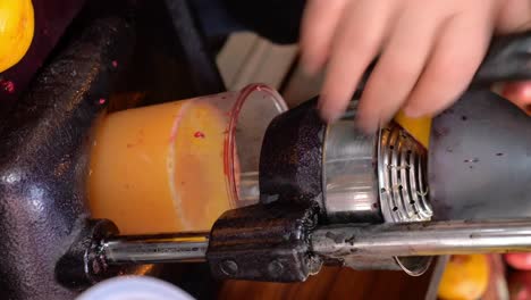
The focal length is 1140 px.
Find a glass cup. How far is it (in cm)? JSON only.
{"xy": [180, 161], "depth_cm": 63.4}
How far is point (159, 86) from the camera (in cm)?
74.3
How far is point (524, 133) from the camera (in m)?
0.556
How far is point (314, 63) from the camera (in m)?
0.571
